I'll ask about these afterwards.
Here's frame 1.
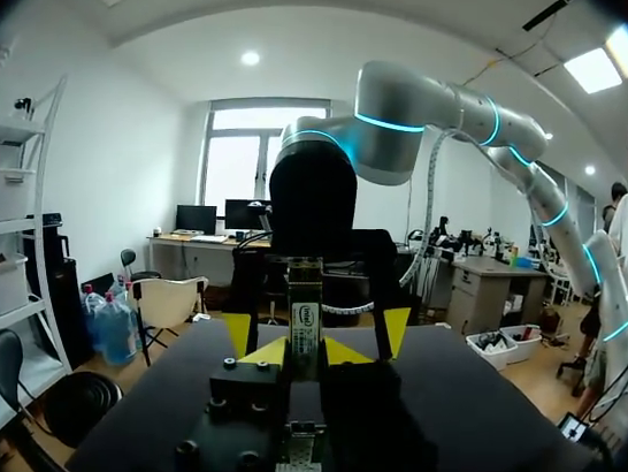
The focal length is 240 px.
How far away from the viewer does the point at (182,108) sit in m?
approx. 2.63 metres
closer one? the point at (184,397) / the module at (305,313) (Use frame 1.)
the module at (305,313)
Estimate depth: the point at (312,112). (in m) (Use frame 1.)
approx. 2.89 metres
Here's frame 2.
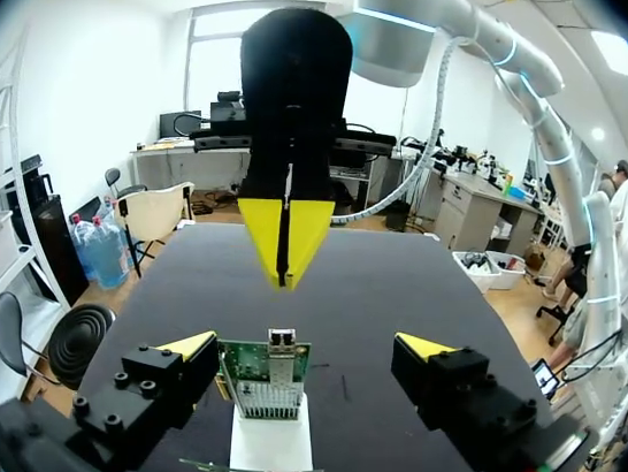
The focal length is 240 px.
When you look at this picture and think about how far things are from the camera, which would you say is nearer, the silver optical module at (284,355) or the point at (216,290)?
the silver optical module at (284,355)
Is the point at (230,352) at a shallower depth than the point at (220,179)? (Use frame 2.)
yep
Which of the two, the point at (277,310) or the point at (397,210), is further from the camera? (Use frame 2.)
the point at (397,210)
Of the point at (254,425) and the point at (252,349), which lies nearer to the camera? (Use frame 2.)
the point at (252,349)
